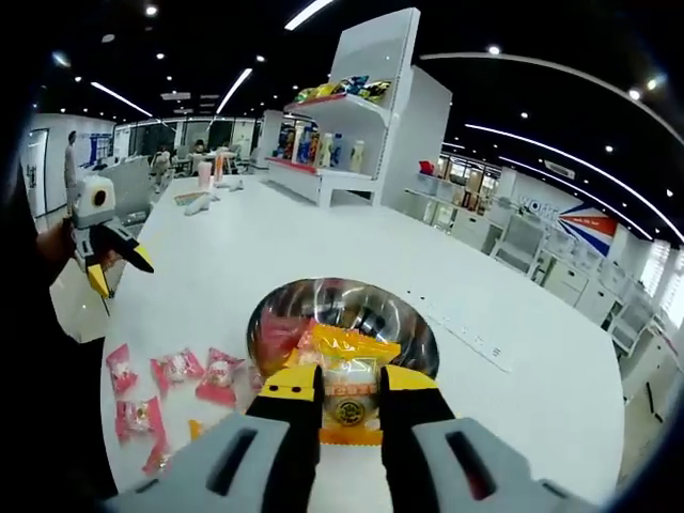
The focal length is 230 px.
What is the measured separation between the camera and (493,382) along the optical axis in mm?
269

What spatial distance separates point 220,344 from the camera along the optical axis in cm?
25.7

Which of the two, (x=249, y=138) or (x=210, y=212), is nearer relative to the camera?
(x=210, y=212)

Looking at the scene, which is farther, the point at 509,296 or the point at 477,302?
the point at 509,296

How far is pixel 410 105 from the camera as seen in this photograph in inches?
93.05

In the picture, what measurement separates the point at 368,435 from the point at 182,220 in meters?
0.800

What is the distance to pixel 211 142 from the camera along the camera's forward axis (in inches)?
209.57

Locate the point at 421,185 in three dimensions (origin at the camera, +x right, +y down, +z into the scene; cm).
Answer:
(87.0, -89.9, 262.6)

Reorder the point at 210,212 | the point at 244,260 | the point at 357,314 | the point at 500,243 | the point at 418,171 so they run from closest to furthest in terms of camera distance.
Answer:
the point at 357,314, the point at 244,260, the point at 210,212, the point at 500,243, the point at 418,171

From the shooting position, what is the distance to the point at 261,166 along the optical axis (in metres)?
6.649

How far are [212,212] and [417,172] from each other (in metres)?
2.705

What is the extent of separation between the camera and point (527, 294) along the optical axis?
0.583m

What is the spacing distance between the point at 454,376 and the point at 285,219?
69.4 centimetres

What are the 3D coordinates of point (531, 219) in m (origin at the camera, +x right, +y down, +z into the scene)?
(1.637, -0.345, 1.556)

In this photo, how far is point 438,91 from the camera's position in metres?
2.551

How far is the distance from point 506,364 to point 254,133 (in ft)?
25.927

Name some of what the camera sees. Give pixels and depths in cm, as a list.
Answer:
- yellow-wrapped marshmallow [350, 383]: 9.6 cm

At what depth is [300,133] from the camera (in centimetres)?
112.8
